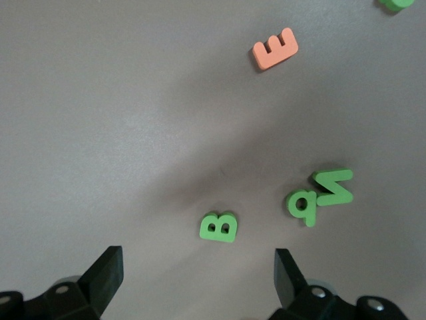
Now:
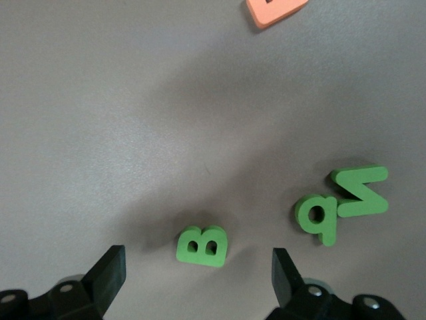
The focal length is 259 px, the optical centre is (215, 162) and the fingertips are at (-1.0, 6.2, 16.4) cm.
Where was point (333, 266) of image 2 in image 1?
[313, 242]
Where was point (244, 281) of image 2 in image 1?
[249, 254]
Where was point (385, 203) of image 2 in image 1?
[351, 195]
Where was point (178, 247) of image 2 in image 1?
[201, 228]
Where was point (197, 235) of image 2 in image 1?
[215, 219]
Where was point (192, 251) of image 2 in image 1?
[211, 231]
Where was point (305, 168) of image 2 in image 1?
[294, 170]
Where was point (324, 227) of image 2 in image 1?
[307, 213]
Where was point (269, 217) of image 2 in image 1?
[267, 206]
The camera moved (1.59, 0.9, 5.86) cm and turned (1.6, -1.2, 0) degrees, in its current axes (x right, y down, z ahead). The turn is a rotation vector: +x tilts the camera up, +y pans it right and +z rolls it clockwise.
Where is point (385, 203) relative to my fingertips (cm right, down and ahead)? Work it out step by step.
Same point in image 1: (351, 195)
Lens distortion: small
With the camera's turn undone = (351, 195) rotated by (-1.6, 1.2, 0) degrees = (359, 203)
Disparity in x = 359 - 385 = -26 px
Pixels from centre = 359 - 215 = 144 px
Depth = (focal length * move right - pixels from centre * move ahead) / disparity = (259 * 1.59 - 144 * 5.86) / (-26) = (411.81 - 843.84) / (-26) = -432.03 / (-26) = 16.6 cm
Right of the camera ~ 11.1 cm
Down from the camera ~ 2.6 cm
Offset = (right, down, depth) - fingertips = (11.1, 2.6, 16.6) - (-1.0, 6.2, 16.4) = (12.1, -3.6, 0.2) cm
Between the fingers? no
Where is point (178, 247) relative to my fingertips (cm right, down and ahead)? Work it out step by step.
Same point in image 1: (201, 228)
Lens distortion: small
With the camera's turn undone = (201, 228) rotated by (-1.6, 1.2, 0) degrees = (206, 236)
Disparity in x = 206 - 178 = 28 px
Pixels from centre = 206 - 215 = -9 px
Depth = (focal length * move right - pixels from centre * move ahead) / disparity = (259 * 1.59 - (-9) * 5.86) / 28 = (411.81 - (-52.74)) / 28 = 464.55 / 28 = 16.6 cm
Right of the camera = (x - centre x) * depth / focal length = (178 - 215) * 16.6 / 259 = -2.4 cm
Down from the camera = (y - centre y) * depth / focal length = (247 - 162) * 16.6 / 259 = 5.4 cm
Offset = (right, down, depth) - fingertips = (-2.4, 5.4, 16.6) - (-1.0, 6.2, 16.4) = (-1.4, -0.8, 0.2) cm
Between the fingers? yes
